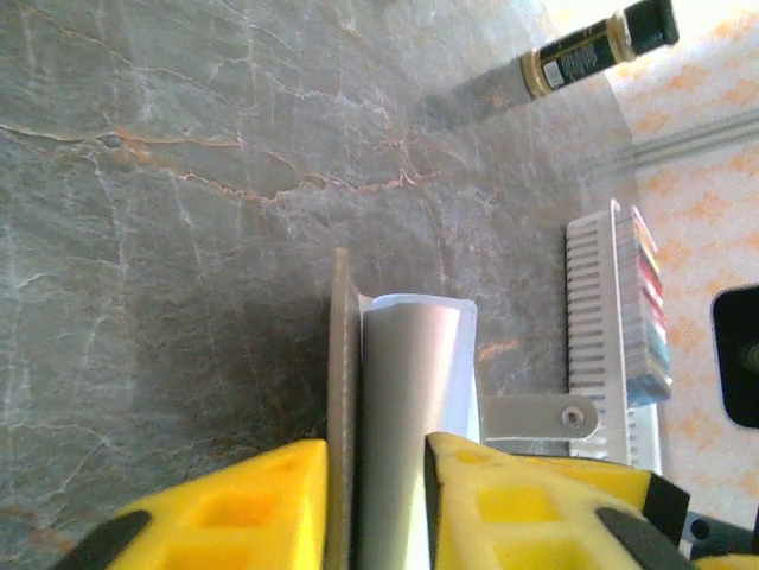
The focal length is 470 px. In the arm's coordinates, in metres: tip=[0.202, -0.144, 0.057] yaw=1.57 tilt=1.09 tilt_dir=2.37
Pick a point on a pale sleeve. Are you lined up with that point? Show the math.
Pale sleeve: at (409, 392)
Going straight down, the gripper lands at: (358, 457)
Gap right in the image: about 0.009 m
Gap up in the image: about 0.013 m
Image right, in the arm's axes = (cos(yaw), sin(yaw)) = (cos(1.57), sin(1.57)) = (0.001, 1.000)
Image up, in the arm's axes = (-sin(yaw), cos(yaw)) = (-1.000, 0.001)
Move = gap right * image right + gap up * image up = 0.009 * (0.001, 1.000) + 0.013 * (-1.000, 0.001) = (-0.013, 0.009) m
Target = tip + move = (0.202, -0.144) + (-0.013, 0.009) = (0.189, -0.135) m
Distance to move = sqrt((-0.013)^2 + 0.009^2) = 0.016 m
Lined up (within 0.02 m)? 0.016 < 0.02, so yes
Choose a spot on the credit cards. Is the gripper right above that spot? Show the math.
Credit cards: at (646, 315)
Going straight down, the gripper lands at: (358, 457)
Gap right in the image: about 0.307 m
Gap up in the image: about 0.068 m
Image right, in the arm's axes = (cos(yaw), sin(yaw)) = (cos(1.57), sin(1.57)) = (0.001, 1.000)
Image up, in the arm's axes = (-sin(yaw), cos(yaw)) = (-1.000, 0.001)
Move = gap right * image right + gap up * image up = 0.307 * (0.001, 1.000) + 0.068 * (-1.000, 0.001) = (-0.068, 0.307) m
Target = tip + move = (0.202, -0.144) + (-0.068, 0.307) = (0.134, 0.163) m
Distance to move = sqrt((-0.068)^2 + 0.307^2) = 0.314 m
Lined up (within 0.02 m)? 0.314 >= 0.02, so no
